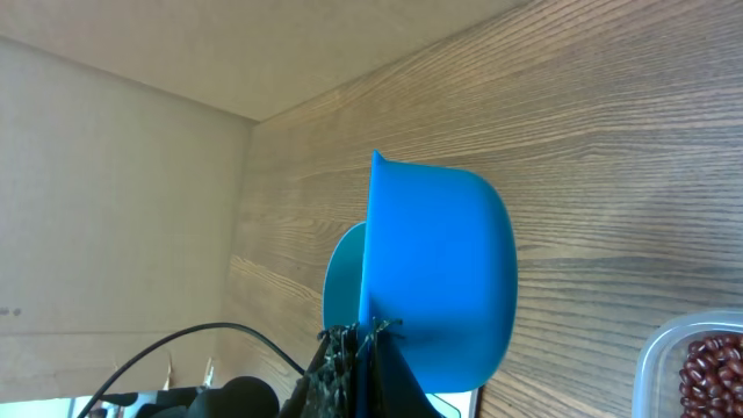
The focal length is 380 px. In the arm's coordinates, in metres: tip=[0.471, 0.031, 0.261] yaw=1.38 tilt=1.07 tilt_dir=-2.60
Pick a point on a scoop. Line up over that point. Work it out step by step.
Scoop: at (447, 273)
Going straight down, the gripper lands at: (672, 328)
Offset right in the image ~ 0.014 m (measured parallel to the ground, though from here the point appears left of the landing spot)
Offset up in the image ~ 0.018 m
Image right, in the arm's axes = (cos(yaw), sin(yaw)) = (cos(1.38), sin(1.38)) = (0.190, 0.982)
Image up, in the arm's axes = (-sin(yaw), cos(yaw)) = (-0.982, 0.190)
Move = offset right * image right + offset up * image up = 0.014 * (0.190, 0.982) + 0.018 * (-0.982, 0.190) = (-0.015, 0.017) m
New position = tip + move = (0.471, 0.031) + (-0.015, 0.017) = (0.456, 0.048) m
Distance to move = sqrt((-0.015)**2 + 0.017**2) = 0.023 m
Lined up already (within 0.02 m)? 0.023 >= 0.02, so no
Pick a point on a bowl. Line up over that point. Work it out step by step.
Bowl: at (343, 276)
Going straight down, the gripper lands at: (672, 328)
Offset right in the image ~ -0.286 m
Offset up in the image ~ 0.053 m
Image right, in the arm's axes = (cos(yaw), sin(yaw)) = (cos(1.38), sin(1.38)) = (0.190, 0.982)
Image up, in the arm's axes = (-sin(yaw), cos(yaw)) = (-0.982, 0.190)
Move = offset right * image right + offset up * image up = -0.286 * (0.190, 0.982) + 0.053 * (-0.982, 0.190) = (-0.106, -0.271) m
New position = tip + move = (0.471, 0.031) + (-0.106, -0.271) = (0.365, -0.240) m
Distance to move = sqrt((-0.106)**2 + (-0.271)**2) = 0.291 m
Lined up already (within 0.02 m)? 0.291 >= 0.02, so no
